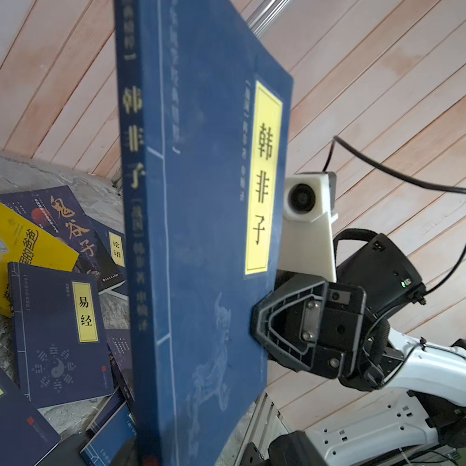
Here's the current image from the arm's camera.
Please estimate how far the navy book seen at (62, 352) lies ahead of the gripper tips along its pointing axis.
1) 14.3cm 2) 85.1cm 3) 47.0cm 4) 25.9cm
4
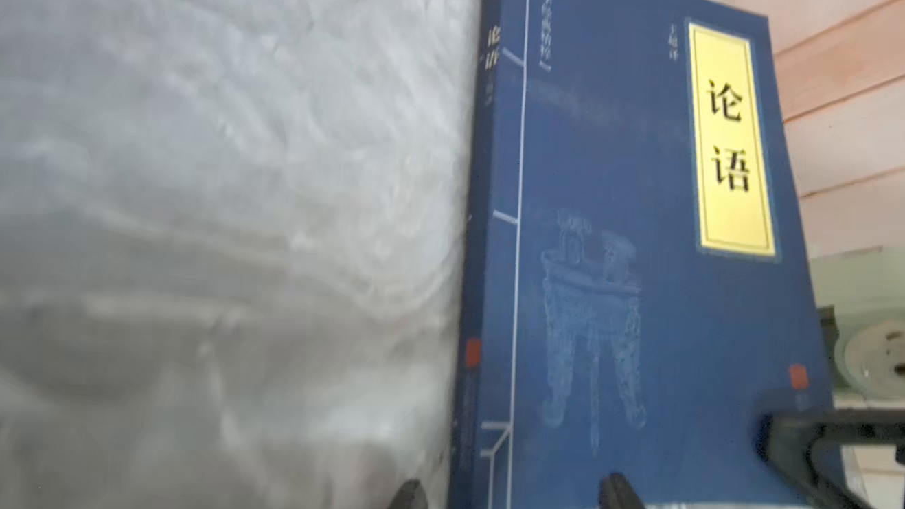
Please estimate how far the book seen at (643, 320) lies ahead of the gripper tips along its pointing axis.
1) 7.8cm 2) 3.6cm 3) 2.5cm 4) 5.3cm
4
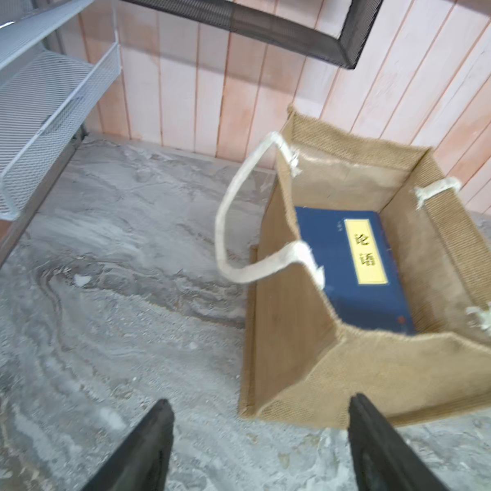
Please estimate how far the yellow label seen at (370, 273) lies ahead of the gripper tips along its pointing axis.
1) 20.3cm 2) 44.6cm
1
